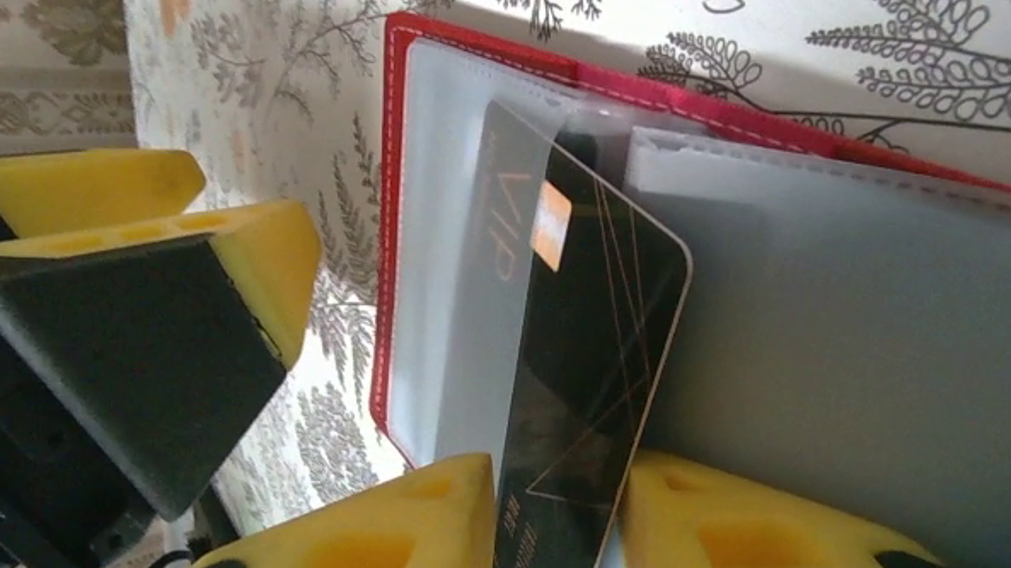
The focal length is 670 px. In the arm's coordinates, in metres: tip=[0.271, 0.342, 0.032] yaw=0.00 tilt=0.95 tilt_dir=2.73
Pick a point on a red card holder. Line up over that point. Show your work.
Red card holder: at (733, 121)
Going straight down, the gripper lands at: (566, 478)
Offset right in the image ~ 0.017 m
Offset up in the image ~ 0.049 m
Image right, in the arm's axes = (cos(yaw), sin(yaw)) = (cos(0.00), sin(0.00)) = (1.000, 0.000)
Image up, in the arm's axes = (-sin(yaw), cos(yaw)) = (0.000, 1.000)
Move = offset right * image right + offset up * image up = 0.017 * (1.000, 0.000) + 0.049 * (0.000, 1.000) = (0.017, 0.049) m
Target = tip + move = (0.271, 0.342) + (0.017, 0.049) = (0.288, 0.391) m
Length of the move = sqrt(0.017**2 + 0.049**2) = 0.052 m
Lined up before moving (within 0.02 m)? 0.052 >= 0.02, so no
